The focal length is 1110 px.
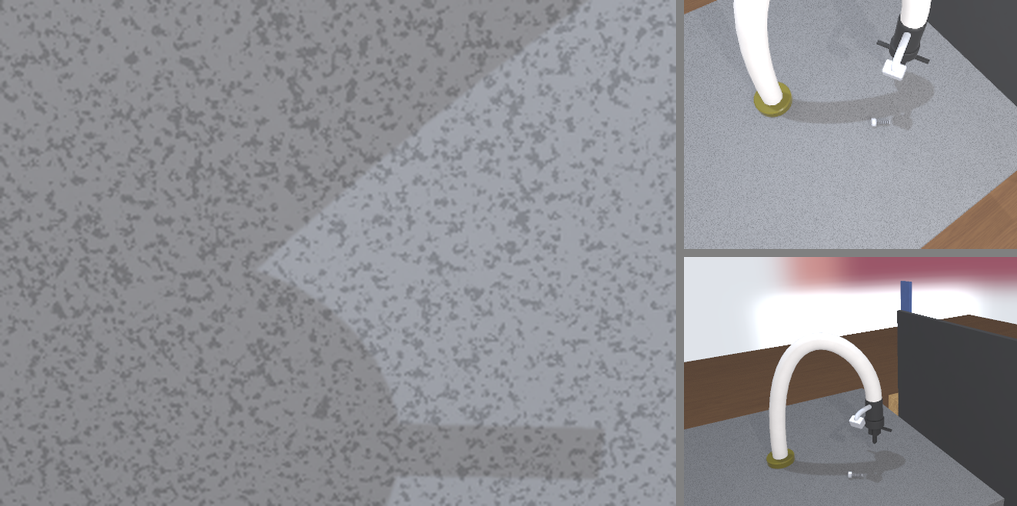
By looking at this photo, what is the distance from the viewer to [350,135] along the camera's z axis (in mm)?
161

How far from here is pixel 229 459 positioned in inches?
7.15

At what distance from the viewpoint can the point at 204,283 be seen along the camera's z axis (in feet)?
0.56

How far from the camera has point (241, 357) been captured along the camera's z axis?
175 millimetres

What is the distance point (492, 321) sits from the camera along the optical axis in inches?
6.76

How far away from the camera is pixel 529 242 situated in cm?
16.7

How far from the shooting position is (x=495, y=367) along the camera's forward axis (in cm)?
17.5

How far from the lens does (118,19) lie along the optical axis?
0.15 meters

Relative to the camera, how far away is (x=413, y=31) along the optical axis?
0.15 m
